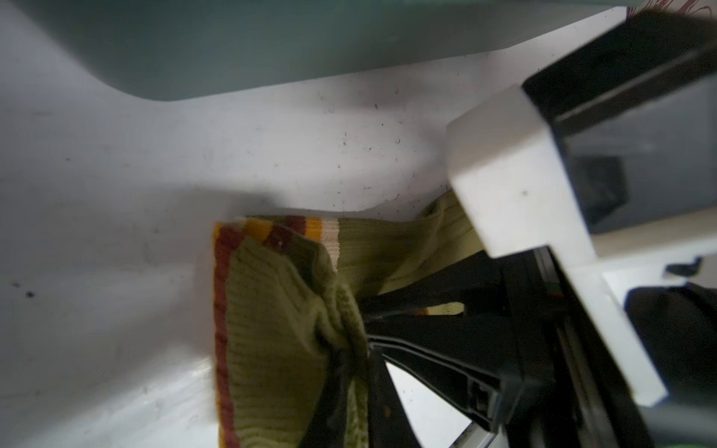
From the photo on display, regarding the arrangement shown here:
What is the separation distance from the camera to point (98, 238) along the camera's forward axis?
0.277 feet

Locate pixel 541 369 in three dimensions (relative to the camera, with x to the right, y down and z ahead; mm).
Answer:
(60, 46, 81)

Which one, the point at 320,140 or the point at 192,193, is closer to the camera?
the point at 192,193

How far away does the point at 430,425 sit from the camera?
0.679 feet

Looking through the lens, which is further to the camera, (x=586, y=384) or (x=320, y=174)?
(x=320, y=174)

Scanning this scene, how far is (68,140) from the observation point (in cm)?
7.8

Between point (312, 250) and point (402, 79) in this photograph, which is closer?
point (312, 250)

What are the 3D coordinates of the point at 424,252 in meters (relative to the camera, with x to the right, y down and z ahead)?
(0.044, 0.020, 0.161)

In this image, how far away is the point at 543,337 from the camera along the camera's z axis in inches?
3.50

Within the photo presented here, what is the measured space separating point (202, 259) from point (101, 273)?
30 mm

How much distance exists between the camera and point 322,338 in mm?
89

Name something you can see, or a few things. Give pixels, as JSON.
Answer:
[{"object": "socks", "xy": [272, 310]}]

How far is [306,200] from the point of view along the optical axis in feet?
0.409

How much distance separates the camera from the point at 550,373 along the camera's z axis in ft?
0.264

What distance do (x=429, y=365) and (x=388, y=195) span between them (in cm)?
9.0

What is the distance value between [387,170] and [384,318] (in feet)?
0.259

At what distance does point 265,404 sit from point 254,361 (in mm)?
15

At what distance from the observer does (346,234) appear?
0.134 meters
